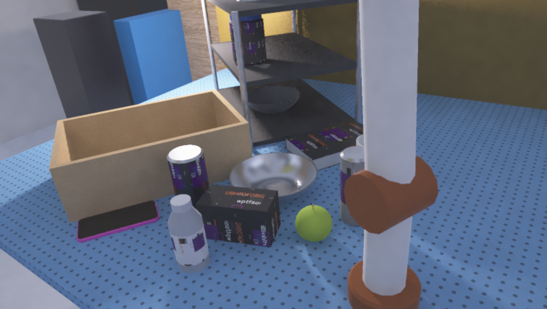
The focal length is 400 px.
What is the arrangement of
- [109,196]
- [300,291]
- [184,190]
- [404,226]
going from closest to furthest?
[404,226]
[300,291]
[184,190]
[109,196]

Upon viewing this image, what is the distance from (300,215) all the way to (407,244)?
20.6cm

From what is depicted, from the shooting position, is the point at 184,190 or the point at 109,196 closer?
the point at 184,190

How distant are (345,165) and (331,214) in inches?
4.96

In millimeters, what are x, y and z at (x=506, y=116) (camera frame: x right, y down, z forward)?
(609, -100, 1052)

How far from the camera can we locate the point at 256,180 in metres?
0.849

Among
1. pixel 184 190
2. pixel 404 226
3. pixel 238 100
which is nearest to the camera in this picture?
pixel 404 226

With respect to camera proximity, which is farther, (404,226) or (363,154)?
(363,154)

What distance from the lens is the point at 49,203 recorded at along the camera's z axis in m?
0.845

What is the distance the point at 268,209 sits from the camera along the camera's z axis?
640 millimetres

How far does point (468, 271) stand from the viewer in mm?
590

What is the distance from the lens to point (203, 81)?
1.533 metres

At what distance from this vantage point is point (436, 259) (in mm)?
616

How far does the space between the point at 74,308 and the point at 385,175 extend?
5.583ft

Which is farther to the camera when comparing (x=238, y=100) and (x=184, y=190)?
(x=238, y=100)

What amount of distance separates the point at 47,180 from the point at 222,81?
2.457 ft

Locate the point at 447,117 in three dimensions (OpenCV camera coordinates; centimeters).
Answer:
(46.3, -9.9, 107.4)

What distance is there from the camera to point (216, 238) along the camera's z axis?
2.276 feet

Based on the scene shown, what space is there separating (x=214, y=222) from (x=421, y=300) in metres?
0.338

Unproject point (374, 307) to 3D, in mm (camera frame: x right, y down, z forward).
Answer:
(127, 193, 508)

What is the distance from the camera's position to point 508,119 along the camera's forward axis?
1.034m

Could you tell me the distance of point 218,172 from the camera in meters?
0.858

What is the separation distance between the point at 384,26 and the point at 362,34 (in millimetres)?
27
